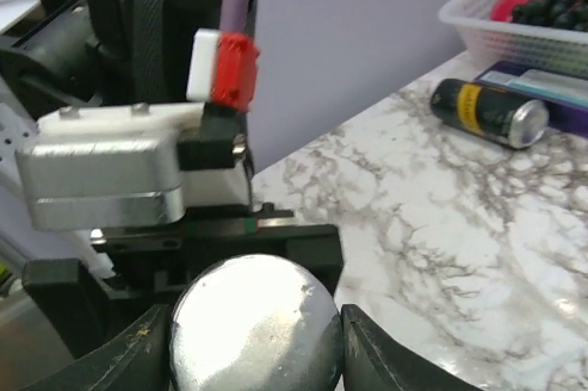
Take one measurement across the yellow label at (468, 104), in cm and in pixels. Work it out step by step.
True span ≈ 5.9 cm
Opposite edges: (468, 83), (470, 130)
Apparent span = √((470 - 468)² + (130 - 83)²) = 47 px
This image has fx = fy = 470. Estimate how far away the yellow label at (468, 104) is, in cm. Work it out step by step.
Distance = focal length · true span / apparent span = 470 · 5.9 / 47 = 59.0 cm
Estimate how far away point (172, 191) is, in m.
0.12
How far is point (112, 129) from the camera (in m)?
0.12
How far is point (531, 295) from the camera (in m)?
0.43
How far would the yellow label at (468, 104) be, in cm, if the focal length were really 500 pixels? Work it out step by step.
Distance = focal length · true span / apparent span = 500 · 5.9 / 47 = 62.8 cm
